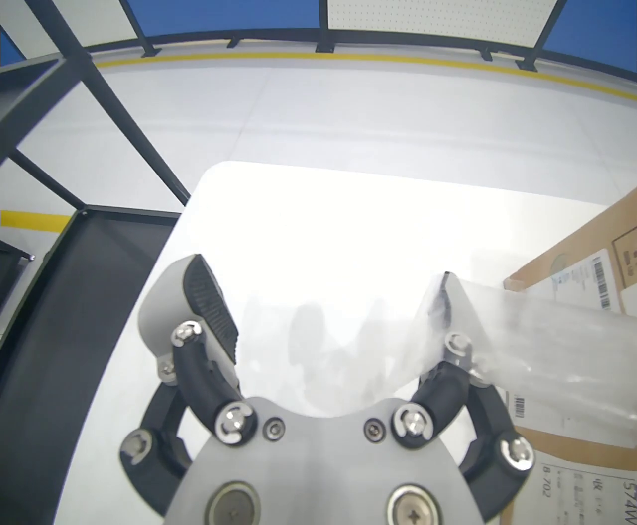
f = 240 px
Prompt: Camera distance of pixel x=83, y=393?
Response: 0.415 m

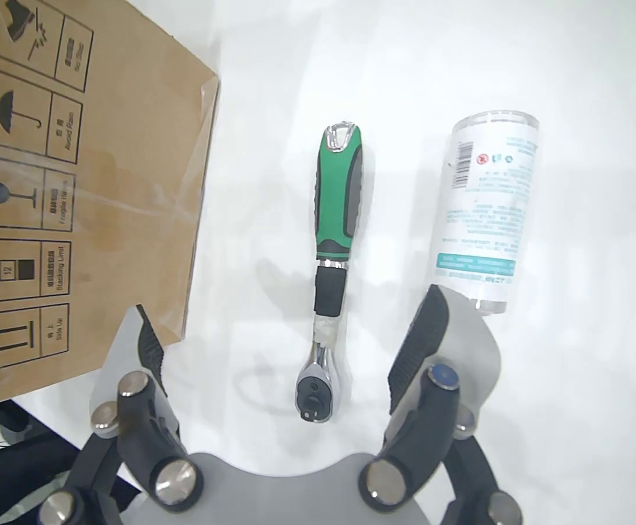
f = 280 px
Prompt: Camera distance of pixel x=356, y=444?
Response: 0.212 m

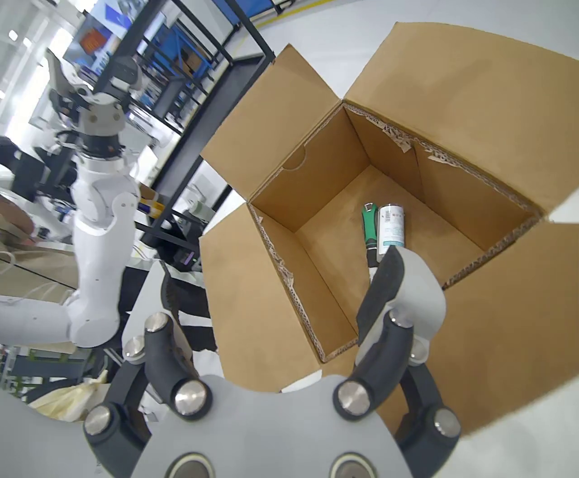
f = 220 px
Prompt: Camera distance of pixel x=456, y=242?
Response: 0.321 m

